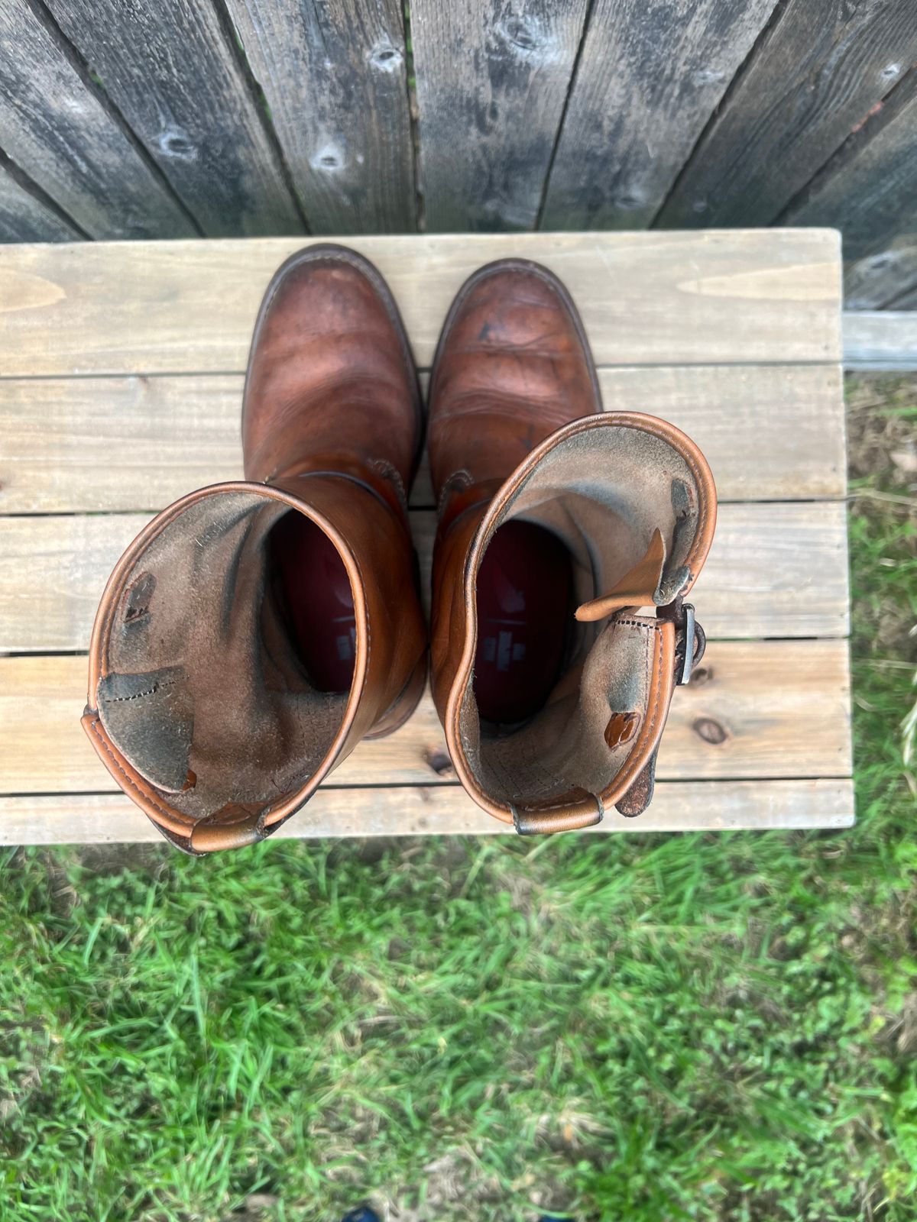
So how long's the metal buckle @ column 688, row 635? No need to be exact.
4 cm
